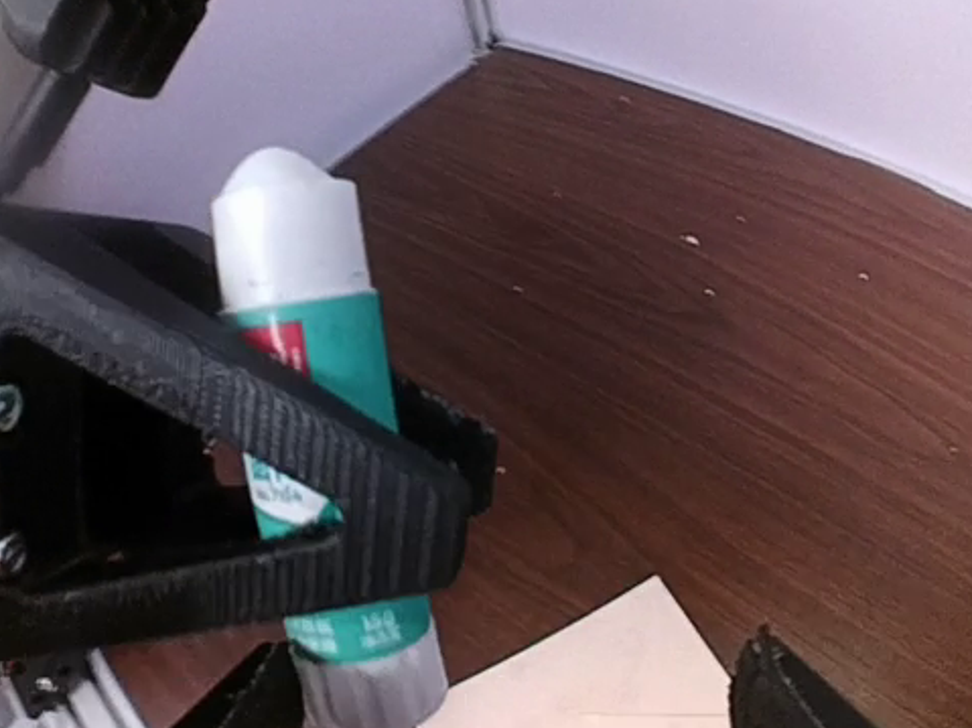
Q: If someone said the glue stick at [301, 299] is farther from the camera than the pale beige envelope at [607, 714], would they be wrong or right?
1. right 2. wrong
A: 2
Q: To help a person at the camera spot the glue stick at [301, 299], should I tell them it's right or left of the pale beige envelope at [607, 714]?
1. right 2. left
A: 2
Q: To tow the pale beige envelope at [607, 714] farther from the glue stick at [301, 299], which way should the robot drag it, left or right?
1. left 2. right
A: 2
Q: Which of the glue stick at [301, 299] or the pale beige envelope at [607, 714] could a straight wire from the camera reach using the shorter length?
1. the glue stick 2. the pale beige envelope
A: 1
